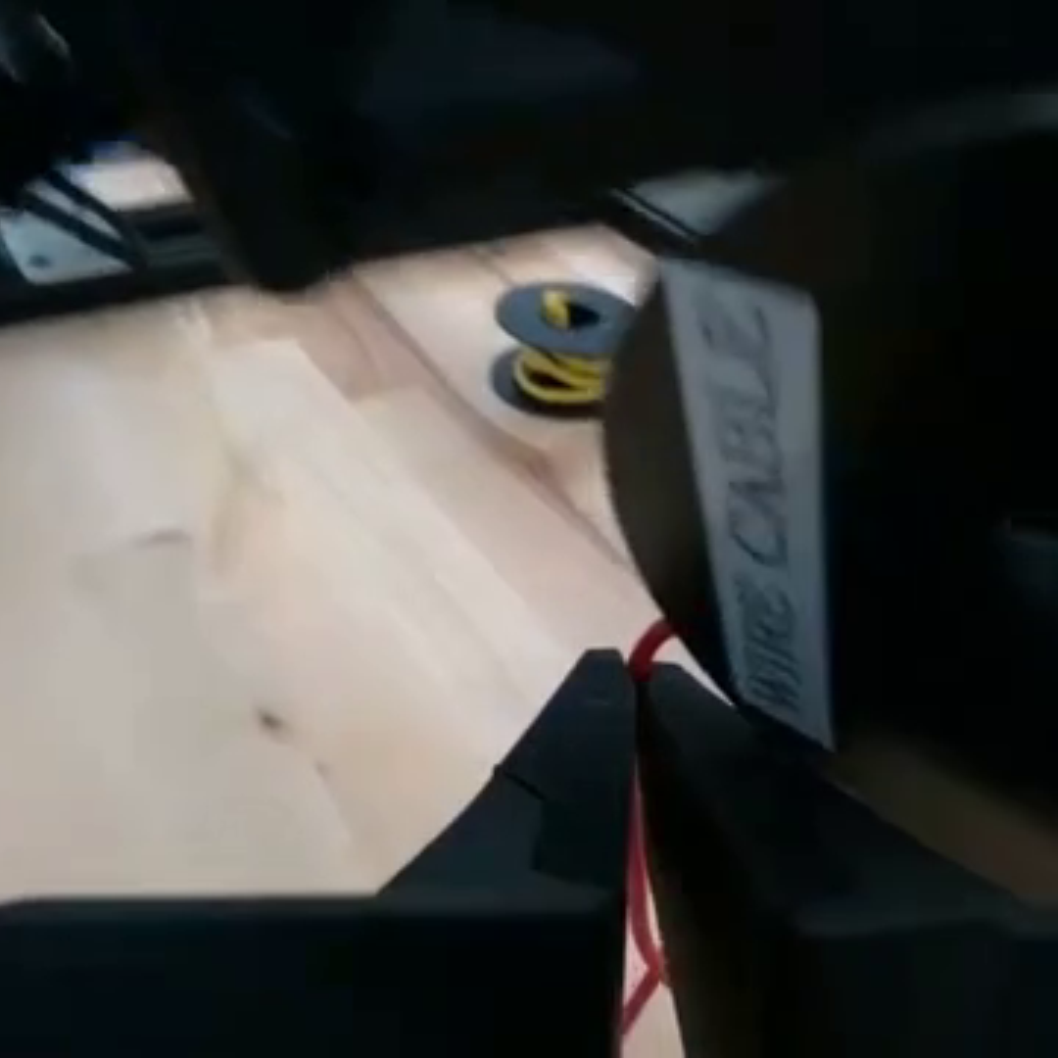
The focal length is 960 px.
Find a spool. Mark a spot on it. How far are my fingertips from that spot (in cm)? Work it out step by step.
Where the fingertips would meet: pixel (637, 696), depth: about 10.9 cm
Spool: pixel (562, 321), depth: about 42.1 cm
Ahead = object depth - fingertip depth = 42.1 - 10.9 = 31.2 cm
Right of the fingertips: about -0.3 cm
Down from the fingertips: about -11.2 cm
Distance = sqrt(ahead^2 + right^2 + down^2) = sqrt(31.2^2 + (-0.3)^2 + (-11.2)^2) = 33.2 cm
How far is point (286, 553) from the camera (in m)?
0.339
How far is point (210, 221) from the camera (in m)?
0.075
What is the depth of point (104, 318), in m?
0.449
